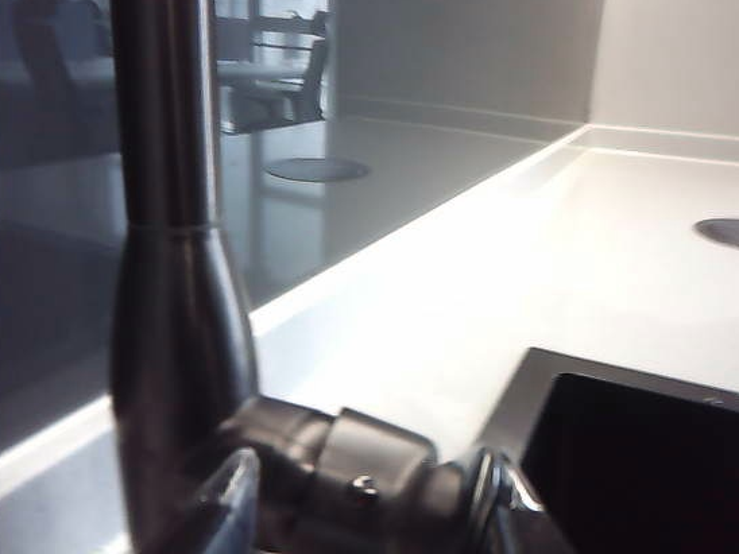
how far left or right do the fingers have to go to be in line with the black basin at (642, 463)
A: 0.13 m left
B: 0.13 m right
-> B
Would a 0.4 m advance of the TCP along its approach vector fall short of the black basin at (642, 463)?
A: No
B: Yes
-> A
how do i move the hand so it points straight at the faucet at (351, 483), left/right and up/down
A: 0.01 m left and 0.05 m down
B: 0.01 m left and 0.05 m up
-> A
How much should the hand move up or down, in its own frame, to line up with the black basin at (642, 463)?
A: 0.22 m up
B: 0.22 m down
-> B
